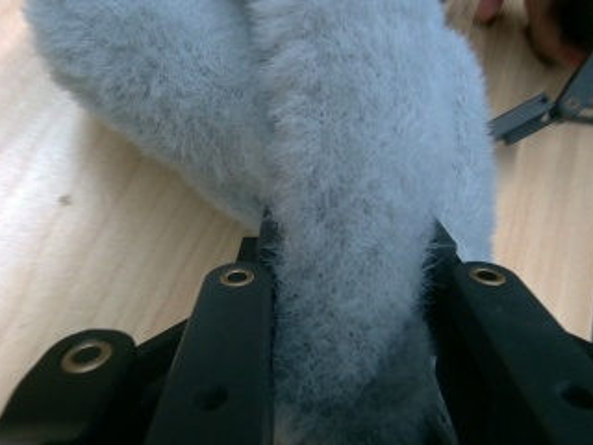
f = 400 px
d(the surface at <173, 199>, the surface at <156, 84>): 2.2 in.
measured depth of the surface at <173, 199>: 5.9 in.
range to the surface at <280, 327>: 3.1 in.
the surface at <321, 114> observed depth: 3.3 in.
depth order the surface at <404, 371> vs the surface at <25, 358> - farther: The surface at <25, 358>.
